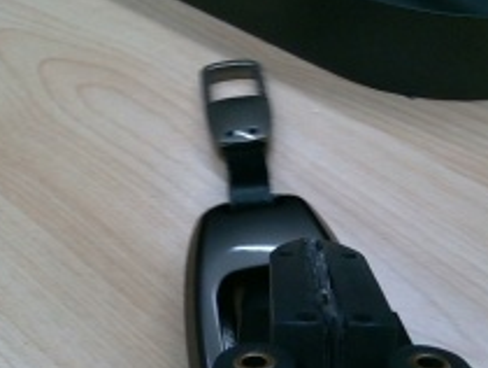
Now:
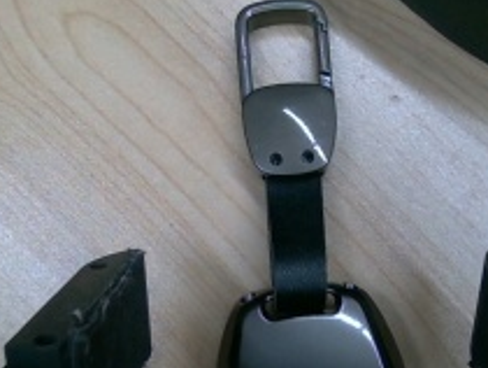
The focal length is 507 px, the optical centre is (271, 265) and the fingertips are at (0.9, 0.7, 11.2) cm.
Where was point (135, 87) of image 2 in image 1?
[128, 120]
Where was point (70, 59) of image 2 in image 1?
[80, 108]
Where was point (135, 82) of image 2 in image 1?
[128, 117]
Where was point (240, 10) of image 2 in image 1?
[200, 69]
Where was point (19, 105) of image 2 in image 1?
[40, 136]
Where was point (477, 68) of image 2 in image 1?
[368, 92]
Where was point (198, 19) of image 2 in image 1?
[173, 81]
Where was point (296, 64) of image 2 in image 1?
[242, 94]
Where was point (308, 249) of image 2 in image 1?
[256, 181]
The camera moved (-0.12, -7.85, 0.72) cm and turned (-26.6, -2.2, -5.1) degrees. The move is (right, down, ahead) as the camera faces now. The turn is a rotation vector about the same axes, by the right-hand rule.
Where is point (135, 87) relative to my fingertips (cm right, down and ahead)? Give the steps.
In image 1: (128, 120)
Lens distortion: small
Corrected for the turn = (128, 120) rotated by (26.6, 2.2, 5.1) degrees = (138, -214)
Parallax in y = -214 − 87 = -301 px
Pixels from centre = -214 − 265 = -479 px
Depth = (focal length × move down − pixels from centre × move ahead) / parallax = (507 × (-7.85) − (-479) × 0.72) / (-301) = (-3979.95 − (-344.88)) / (-301) = -3635.07 / (-301) = 12.1 cm
Right of the camera = (x − centre x) × depth / focal length = (135 − 271) × 12.1 / 507 = -3.2 cm
Down from the camera = (y − centre y) × depth / focal length = (87 − 265) × 12.1 / 507 = -4.2 cm
Offset = (right, down, depth) − fingertips = (-3.2, -4.2, 12.1) − (0.9, 0.7, 11.2) = (-4.1, -4.9, 0.9) cm
Between the fingers? no
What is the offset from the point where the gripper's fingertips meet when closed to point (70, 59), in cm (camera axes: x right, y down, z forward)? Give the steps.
In image 1: (80, 108)
Lens distortion: small
Corrected for the turn = (80, 108) rotated by (26.6, 2.2, 5.1) degrees = (75, -239)
Parallax in y = -239 − 59 = -298 px
Pixels from centre = -239 − 265 = -504 px
Depth = (focal length × move down − pixels from centre × move ahead) / parallax = (507 × (-7.85) − (-504) × 0.72) / (-298) = (-3979.95 − (-362.88)) / (-298) = -3617.07 / (-298) = 12.1 cm
Right of the camera = (x − centre x) × depth / focal length = (70 − 271) × 12.1 / 507 = -4.8 cm
Down from the camera = (y − centre y) × depth / focal length = (59 − 265) × 12.1 / 507 = -4.9 cm
Offset = (right, down, depth) − fingertips = (-4.8, -4.9, 12.1) − (0.9, 0.7, 11.2) = (-5.7, -5.6, 0.9) cm
Between the fingers? no
